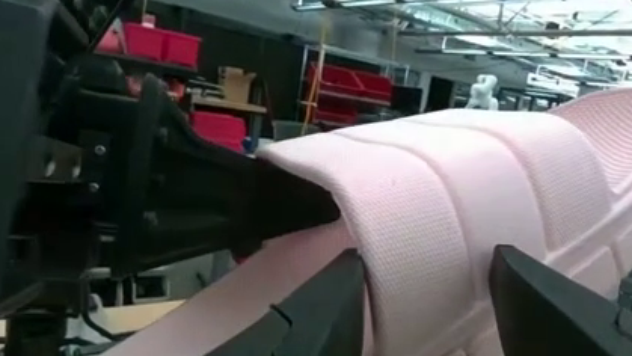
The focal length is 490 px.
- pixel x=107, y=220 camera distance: 14.4 cm
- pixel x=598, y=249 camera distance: 12.7 cm
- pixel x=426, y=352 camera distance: 11.0 cm
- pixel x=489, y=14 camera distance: 536.7 cm
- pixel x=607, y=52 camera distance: 490.5 cm
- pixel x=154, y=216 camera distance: 15.4 cm
